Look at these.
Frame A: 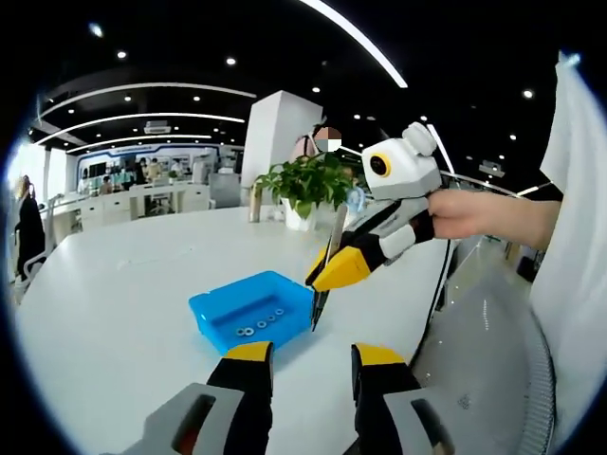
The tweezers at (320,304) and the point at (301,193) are 62 cm apart.
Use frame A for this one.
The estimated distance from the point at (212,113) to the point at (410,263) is 492 cm.
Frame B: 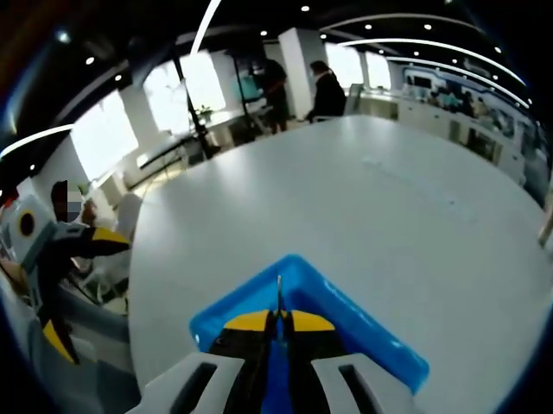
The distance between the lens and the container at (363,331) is 12 cm.
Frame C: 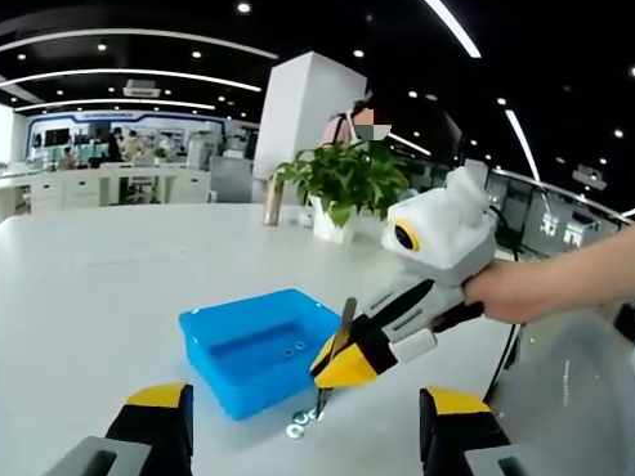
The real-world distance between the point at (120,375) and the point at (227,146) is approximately 524 cm.
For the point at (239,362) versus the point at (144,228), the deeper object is the point at (144,228).
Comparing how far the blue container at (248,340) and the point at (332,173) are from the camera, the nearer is the blue container at (248,340).
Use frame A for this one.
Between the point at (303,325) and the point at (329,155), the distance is 68 cm.
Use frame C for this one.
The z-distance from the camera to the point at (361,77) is 305 cm.
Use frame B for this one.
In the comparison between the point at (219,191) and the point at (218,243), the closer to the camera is the point at (218,243).
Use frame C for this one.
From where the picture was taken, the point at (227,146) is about 483 cm away.
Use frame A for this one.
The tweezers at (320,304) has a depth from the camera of 18 cm.
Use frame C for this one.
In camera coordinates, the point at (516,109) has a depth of 268 cm.
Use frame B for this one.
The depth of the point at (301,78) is 277 cm.
